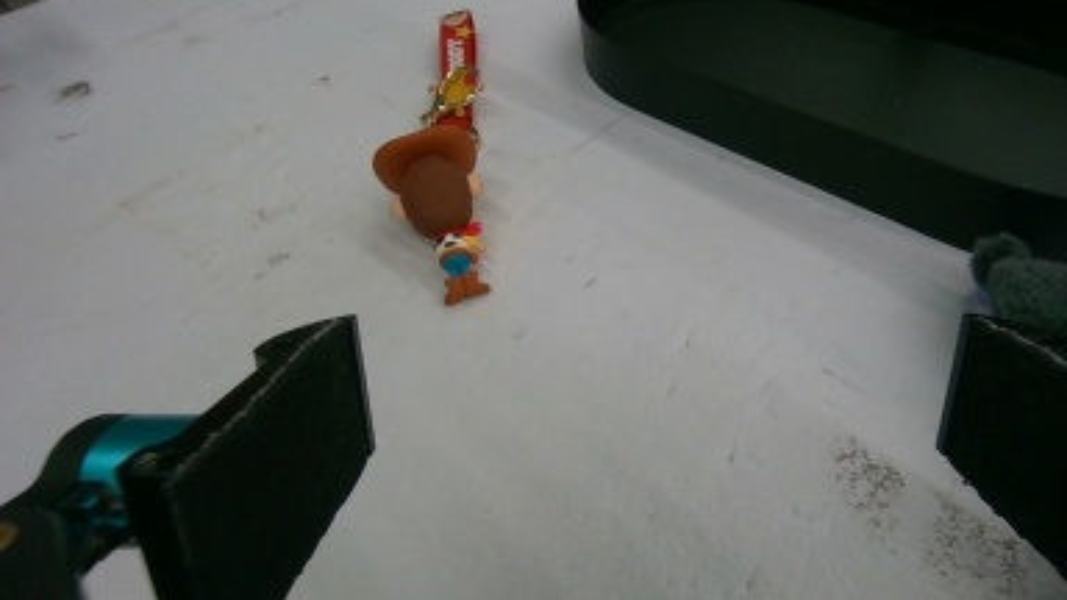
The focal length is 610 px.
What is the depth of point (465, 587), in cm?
15.1
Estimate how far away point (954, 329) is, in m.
0.187
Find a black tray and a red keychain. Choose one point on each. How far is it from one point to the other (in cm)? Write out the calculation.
Black tray: at (962, 101), depth ≈ 26.6 cm
Red keychain: at (423, 165), depth ≈ 22.2 cm
Difference in the image plane ≈ 23.0 cm
Depth difference = 26.6 - 22.2 = 4.4 cm
Total distance = √(difference in the image plane² + depth difference²) = √(23.0² + 4.4²) = 23.4 cm
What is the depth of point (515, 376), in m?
0.191
